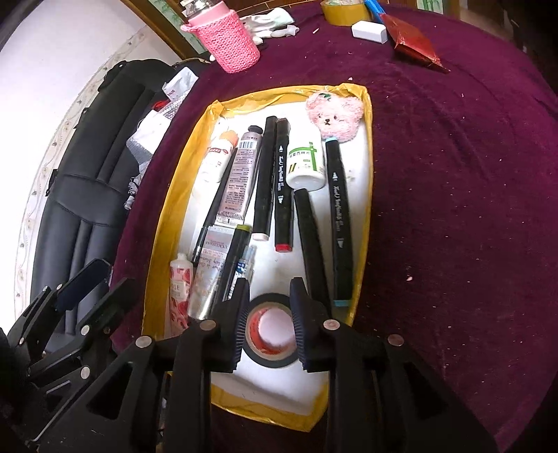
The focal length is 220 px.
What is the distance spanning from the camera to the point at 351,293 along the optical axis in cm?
13.5

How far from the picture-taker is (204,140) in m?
0.23

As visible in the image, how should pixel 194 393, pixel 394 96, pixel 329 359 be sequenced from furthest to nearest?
pixel 394 96, pixel 329 359, pixel 194 393

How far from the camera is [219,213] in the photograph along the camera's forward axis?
0.22 m

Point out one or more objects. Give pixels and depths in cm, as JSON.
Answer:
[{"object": "yellow-rimmed tray", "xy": [167, 209], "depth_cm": 20.3}, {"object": "pink bear", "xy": [337, 115], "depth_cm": 16.3}, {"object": "black tape roll", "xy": [272, 362], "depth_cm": 14.0}, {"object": "white bottle", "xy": [307, 164], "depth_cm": 16.0}, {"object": "blue label", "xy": [246, 265], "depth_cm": 18.3}]

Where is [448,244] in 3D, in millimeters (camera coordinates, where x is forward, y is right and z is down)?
(129, 147, 13)

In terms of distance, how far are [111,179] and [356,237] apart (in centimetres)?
108.0

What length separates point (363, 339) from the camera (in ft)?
0.23

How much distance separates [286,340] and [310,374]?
1.40 inches

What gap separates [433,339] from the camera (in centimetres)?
11.4

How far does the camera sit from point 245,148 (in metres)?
0.21

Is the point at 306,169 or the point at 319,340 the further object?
the point at 306,169

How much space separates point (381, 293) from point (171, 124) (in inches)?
16.33

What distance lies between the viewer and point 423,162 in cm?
15.4

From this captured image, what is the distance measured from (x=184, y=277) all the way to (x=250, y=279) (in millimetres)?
66

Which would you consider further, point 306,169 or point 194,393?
point 306,169

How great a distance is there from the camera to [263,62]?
294mm

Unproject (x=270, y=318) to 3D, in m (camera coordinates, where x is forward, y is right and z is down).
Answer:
(0.166, 0.001, 0.073)
